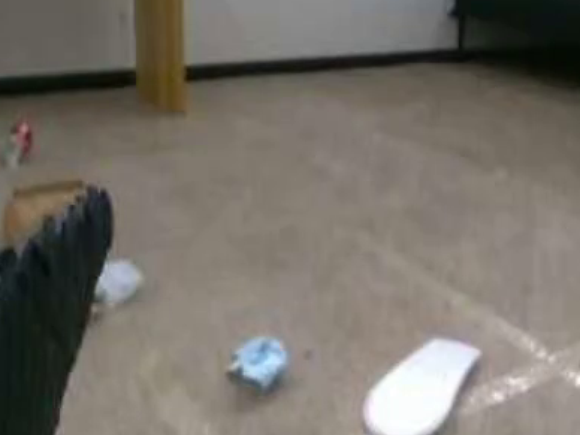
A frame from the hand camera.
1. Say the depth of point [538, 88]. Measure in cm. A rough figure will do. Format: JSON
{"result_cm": 299}
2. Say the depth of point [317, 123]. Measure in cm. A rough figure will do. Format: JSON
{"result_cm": 237}
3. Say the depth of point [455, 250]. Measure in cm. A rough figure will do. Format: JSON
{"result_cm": 147}
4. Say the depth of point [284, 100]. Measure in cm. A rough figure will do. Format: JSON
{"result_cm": 262}
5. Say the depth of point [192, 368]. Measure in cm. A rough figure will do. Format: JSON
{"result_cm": 108}
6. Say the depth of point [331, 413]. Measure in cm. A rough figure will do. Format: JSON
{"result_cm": 98}
